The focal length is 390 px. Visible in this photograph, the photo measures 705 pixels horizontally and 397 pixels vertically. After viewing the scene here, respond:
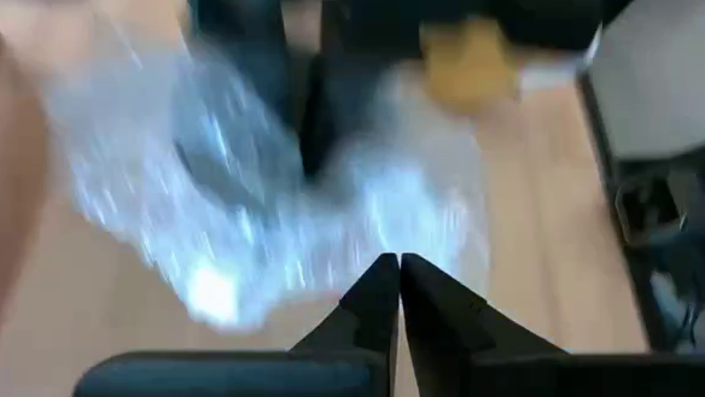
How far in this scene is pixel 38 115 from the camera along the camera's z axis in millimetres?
240

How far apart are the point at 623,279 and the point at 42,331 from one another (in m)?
0.36

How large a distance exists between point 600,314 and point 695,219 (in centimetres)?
8.7

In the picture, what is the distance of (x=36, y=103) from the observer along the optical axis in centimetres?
24.3

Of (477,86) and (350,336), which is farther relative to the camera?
(477,86)

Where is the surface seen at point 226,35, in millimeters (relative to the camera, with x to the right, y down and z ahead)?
(-43, -56, 135)

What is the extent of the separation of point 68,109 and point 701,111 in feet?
6.70

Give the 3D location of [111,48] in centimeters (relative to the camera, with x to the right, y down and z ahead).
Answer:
(-16.3, -10.2, 26.8)

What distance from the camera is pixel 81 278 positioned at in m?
0.21

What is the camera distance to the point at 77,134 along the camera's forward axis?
0.24 m

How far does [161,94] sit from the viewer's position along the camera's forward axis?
0.862 feet

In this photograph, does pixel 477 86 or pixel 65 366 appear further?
pixel 477 86

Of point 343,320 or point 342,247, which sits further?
point 342,247

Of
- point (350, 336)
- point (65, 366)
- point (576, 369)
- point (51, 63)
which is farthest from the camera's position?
point (51, 63)

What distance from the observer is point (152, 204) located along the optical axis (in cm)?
23.3

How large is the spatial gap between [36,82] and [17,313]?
142 millimetres

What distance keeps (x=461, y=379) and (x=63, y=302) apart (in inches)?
8.73

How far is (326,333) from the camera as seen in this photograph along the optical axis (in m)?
0.06

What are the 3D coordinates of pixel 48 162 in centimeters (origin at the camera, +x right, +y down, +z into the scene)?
(-17.6, -2.1, 23.0)

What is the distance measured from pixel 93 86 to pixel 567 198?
34.4 cm

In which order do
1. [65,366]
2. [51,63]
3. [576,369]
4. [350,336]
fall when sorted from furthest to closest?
1. [51,63]
2. [65,366]
3. [350,336]
4. [576,369]

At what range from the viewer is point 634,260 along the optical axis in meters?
0.28

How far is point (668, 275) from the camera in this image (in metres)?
0.28
